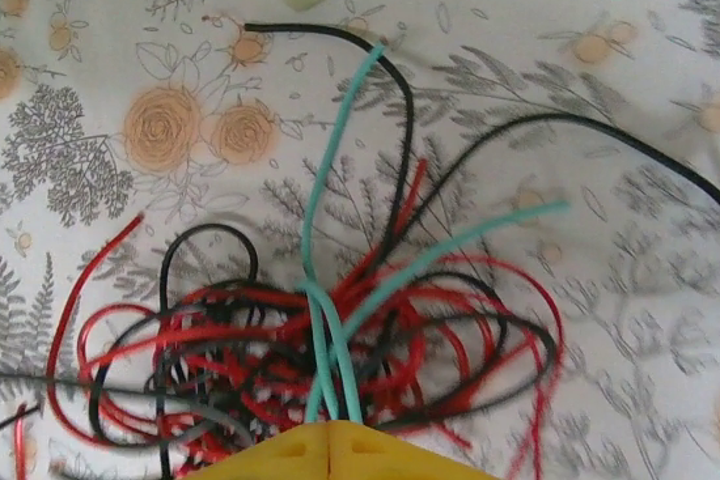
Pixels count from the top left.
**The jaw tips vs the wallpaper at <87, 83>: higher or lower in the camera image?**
lower

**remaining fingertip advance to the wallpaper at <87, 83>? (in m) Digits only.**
0.190

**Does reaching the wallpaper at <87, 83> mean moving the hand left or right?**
left

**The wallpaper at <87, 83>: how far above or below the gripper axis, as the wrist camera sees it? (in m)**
up: 0.042

